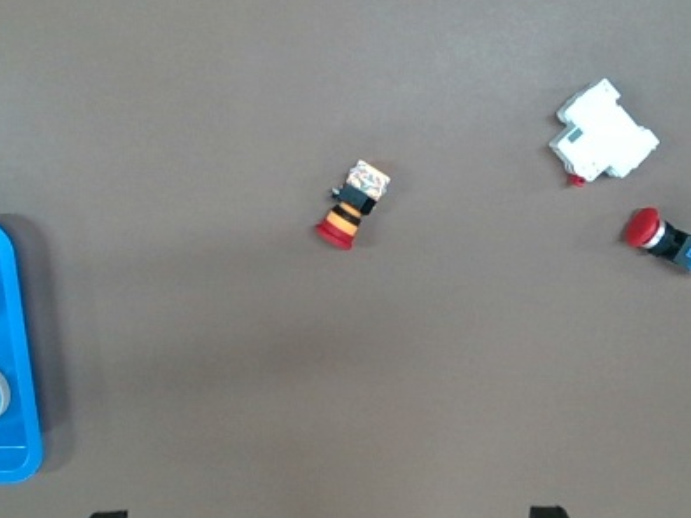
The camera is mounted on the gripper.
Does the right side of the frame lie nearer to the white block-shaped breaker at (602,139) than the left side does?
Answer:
yes
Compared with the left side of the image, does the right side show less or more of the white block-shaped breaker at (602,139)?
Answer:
more
